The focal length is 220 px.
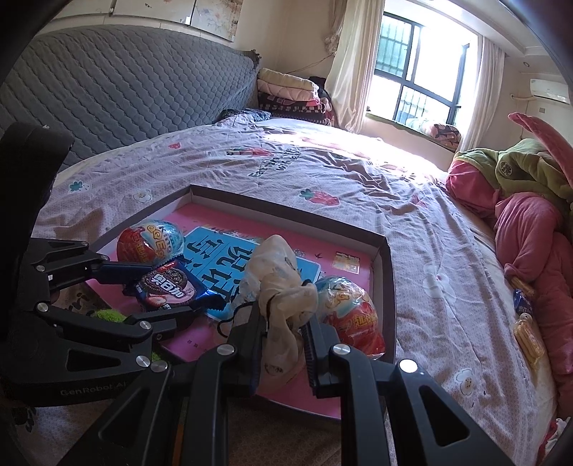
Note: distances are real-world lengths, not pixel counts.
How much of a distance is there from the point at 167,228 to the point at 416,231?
39.6 centimetres

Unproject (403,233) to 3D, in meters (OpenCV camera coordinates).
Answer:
(0.206, -0.030, 0.342)

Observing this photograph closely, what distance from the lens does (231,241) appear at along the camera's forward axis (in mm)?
258

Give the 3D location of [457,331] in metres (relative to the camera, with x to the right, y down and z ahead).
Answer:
(0.202, 0.094, 0.186)

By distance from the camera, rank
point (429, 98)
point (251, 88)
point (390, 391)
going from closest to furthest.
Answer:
point (390, 391), point (251, 88), point (429, 98)

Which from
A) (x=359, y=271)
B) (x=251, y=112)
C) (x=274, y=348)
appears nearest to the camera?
(x=274, y=348)

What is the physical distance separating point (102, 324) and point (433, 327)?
0.28 meters

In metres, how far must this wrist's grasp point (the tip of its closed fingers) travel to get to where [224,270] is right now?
0.11

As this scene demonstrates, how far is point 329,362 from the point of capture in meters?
0.07

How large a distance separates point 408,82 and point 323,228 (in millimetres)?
3509

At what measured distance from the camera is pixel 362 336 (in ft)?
0.41

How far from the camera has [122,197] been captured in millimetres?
289

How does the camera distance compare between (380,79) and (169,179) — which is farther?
(380,79)

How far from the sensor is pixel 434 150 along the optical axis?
2.05m

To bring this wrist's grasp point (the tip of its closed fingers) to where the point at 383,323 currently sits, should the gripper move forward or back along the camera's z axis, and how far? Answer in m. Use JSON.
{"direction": "forward", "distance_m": 0.039}

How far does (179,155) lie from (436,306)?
60.0cm

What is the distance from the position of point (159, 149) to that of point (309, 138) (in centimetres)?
54.9

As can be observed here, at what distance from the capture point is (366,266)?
248 mm

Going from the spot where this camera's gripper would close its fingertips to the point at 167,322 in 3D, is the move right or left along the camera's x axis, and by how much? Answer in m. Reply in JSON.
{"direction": "left", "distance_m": 0.074}

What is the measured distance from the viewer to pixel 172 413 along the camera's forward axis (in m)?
0.05

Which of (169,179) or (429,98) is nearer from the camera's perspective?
(169,179)

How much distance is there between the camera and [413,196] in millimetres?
457

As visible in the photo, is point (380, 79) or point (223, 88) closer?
point (223, 88)

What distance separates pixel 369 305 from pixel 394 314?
1.63 inches

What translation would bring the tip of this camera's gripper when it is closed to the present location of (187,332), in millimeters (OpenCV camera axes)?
(-77, 28, 24)

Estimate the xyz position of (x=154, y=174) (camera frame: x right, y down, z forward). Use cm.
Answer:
(-26.6, -15.7, 37.4)

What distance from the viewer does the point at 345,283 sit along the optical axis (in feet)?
0.47
